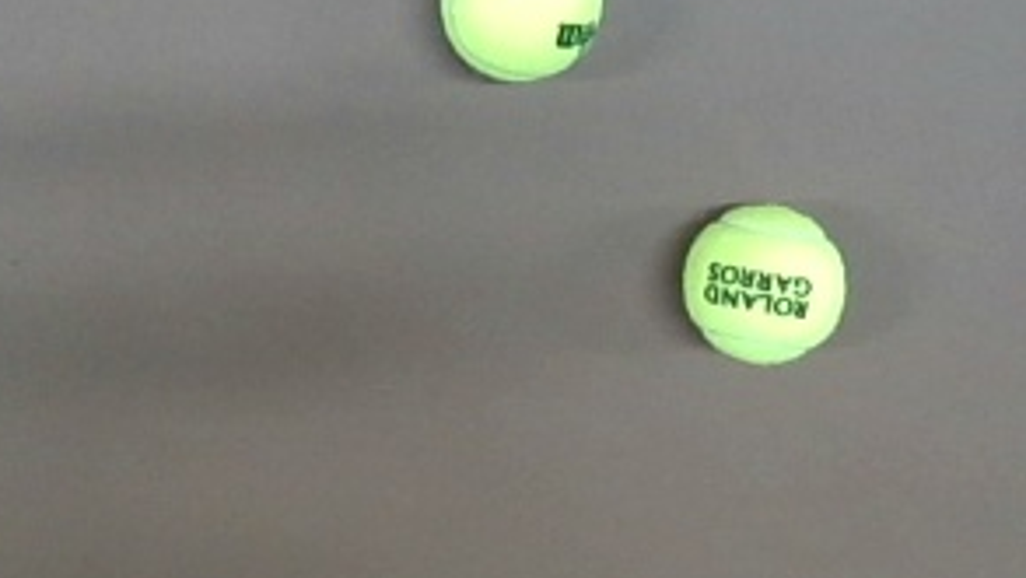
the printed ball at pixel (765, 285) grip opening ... 7.0 centimeters
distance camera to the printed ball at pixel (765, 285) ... 56.1 centimeters
